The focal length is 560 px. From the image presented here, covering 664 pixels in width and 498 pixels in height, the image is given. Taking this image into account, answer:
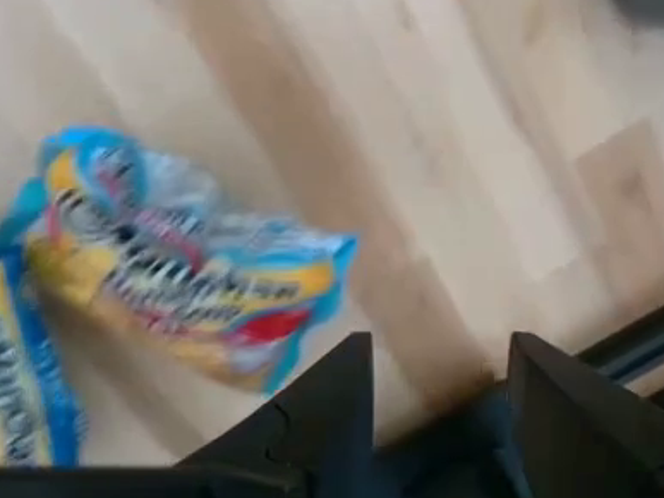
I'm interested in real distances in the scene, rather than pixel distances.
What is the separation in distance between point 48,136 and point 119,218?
0.086 metres

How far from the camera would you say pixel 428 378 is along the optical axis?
0.982 feet

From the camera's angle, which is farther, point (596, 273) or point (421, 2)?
point (596, 273)

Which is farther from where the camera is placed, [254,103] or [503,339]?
[503,339]

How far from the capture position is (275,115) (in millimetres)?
253

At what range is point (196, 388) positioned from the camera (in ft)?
0.963

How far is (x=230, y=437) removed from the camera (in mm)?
65

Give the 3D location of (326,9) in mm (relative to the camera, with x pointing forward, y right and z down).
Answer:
(241, -2, -103)

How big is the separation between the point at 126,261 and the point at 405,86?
0.468ft

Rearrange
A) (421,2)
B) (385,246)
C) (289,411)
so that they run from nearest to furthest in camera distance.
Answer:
1. (289,411)
2. (421,2)
3. (385,246)

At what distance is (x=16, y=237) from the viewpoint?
239 millimetres

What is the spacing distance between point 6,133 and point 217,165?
0.087 m

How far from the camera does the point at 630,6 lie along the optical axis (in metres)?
0.245

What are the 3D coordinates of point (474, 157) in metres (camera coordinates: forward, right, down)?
(0.264, 0.070, -0.045)

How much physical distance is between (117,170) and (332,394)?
5.68 inches

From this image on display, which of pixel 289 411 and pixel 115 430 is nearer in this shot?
pixel 289 411

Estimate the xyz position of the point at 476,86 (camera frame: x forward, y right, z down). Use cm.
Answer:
(25.4, 6.8, -7.6)

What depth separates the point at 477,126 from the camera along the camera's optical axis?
26.0 cm

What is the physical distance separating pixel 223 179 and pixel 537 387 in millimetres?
201

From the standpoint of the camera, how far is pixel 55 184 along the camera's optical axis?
191 millimetres

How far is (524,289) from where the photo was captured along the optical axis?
28.8cm

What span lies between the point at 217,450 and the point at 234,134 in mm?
208

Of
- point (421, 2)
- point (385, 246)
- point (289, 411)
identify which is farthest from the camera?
point (385, 246)
